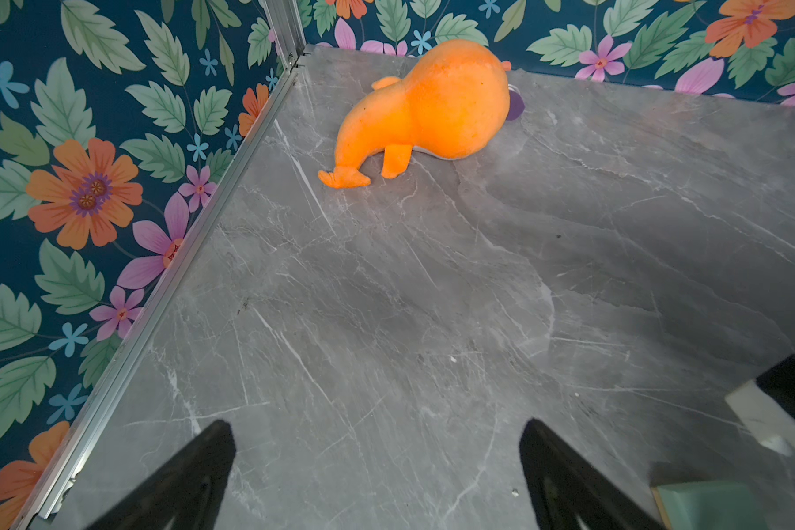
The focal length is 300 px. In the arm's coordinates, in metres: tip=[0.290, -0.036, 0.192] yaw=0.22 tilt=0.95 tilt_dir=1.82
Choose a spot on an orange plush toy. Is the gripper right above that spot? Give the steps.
Orange plush toy: at (438, 113)
Where the gripper would land: (390, 432)
Gap right in the image ≈ 0.055 m
Gap up in the image ≈ 0.273 m
Image right, in the arm's axes = (cos(yaw), sin(yaw)) = (cos(0.22), sin(0.22)) = (0.976, 0.218)
Image up, in the arm's axes = (-sin(yaw), cos(yaw)) = (-0.218, 0.976)
Move = gap right · image right + gap up · image up = 0.055 · (0.976, 0.218) + 0.273 · (-0.218, 0.976) = (-0.006, 0.278) m
New position = tip + move = (0.290, -0.036) + (-0.006, 0.278) = (0.284, 0.242) m
Distance to move = √((-0.006)² + 0.278²) = 0.278 m
Lined up (within 0.02 m)? 0.278 ≥ 0.02, so no
